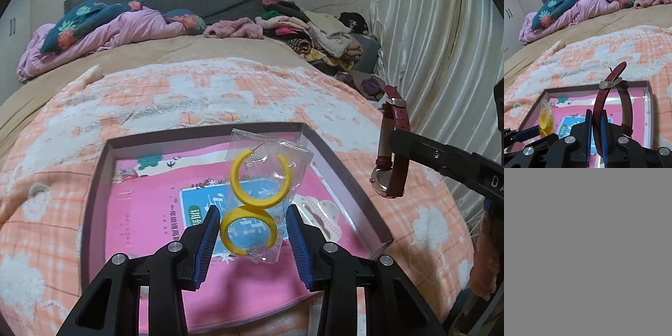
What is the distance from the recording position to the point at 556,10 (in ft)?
4.359

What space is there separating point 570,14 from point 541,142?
1.457 meters

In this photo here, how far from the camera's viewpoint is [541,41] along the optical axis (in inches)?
53.06

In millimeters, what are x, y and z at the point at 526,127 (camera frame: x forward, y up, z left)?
(319, -118, 166)

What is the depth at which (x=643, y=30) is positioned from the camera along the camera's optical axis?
59.0 centimetres

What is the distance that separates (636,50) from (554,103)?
350mm

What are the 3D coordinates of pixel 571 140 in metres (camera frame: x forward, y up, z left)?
(0.078, -0.035, 0.011)

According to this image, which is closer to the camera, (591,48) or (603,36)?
(591,48)

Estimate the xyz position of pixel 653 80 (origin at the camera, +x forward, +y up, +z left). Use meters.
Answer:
(0.316, 0.009, -0.169)

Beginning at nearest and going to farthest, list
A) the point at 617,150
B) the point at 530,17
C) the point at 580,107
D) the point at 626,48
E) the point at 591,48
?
the point at 617,150, the point at 580,107, the point at 626,48, the point at 591,48, the point at 530,17

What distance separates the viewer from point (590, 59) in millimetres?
531

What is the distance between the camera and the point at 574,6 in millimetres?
1329

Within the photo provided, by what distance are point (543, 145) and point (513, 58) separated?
141.2 cm

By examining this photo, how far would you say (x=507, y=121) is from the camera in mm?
414

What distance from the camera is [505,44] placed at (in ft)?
6.977

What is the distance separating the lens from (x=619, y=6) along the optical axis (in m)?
1.207

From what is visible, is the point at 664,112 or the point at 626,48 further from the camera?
the point at 626,48

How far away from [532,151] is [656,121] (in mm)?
232

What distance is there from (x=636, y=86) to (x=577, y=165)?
0.259 metres

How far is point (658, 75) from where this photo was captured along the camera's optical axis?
0.322 m

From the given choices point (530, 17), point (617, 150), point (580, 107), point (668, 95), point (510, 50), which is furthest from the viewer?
point (510, 50)

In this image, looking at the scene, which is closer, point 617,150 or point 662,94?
point 617,150

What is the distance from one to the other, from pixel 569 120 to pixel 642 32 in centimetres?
53.1
